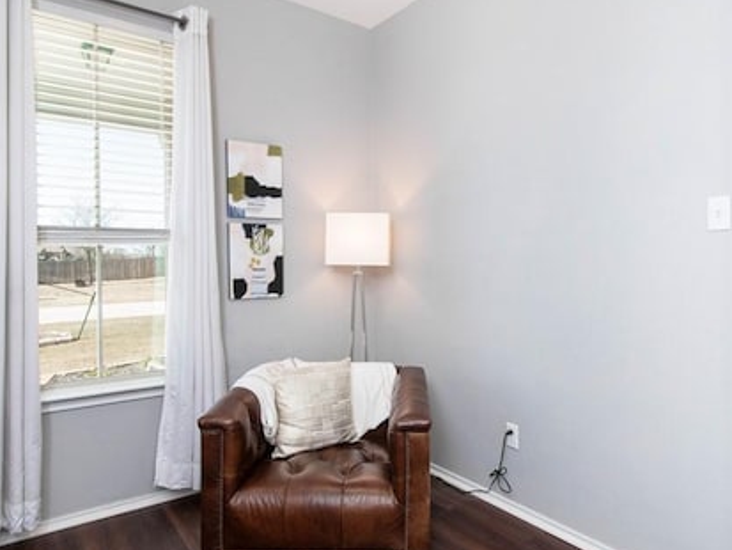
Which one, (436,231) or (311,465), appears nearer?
(311,465)

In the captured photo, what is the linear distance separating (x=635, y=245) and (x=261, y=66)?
7.44ft

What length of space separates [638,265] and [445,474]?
1.66m

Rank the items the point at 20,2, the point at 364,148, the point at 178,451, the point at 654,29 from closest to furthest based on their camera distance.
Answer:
the point at 654,29 < the point at 20,2 < the point at 178,451 < the point at 364,148

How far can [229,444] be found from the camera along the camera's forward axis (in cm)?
202

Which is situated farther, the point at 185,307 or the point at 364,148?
the point at 364,148

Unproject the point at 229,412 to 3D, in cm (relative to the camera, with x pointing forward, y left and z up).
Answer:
(209, 52, -53)

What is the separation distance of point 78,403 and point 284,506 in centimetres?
122

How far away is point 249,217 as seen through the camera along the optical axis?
9.88 feet

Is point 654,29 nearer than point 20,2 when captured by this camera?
Yes

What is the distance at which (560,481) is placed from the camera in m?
2.34

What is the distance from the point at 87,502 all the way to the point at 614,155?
9.37ft

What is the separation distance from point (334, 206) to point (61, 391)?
5.76 feet

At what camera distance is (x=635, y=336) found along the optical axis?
202 cm

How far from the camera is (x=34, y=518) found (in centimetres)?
238

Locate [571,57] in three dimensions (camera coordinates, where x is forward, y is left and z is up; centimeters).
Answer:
(220, -91, 96)

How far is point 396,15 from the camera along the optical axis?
10.7 ft

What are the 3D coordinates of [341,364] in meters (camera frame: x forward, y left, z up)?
(2.62, 0.11, -0.44)

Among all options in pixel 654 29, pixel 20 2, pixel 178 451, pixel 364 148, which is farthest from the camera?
pixel 364 148

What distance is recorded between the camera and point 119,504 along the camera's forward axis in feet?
8.83

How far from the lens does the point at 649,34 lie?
190cm

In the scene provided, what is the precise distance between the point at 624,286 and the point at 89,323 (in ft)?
8.15

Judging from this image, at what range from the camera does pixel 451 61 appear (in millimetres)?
2850
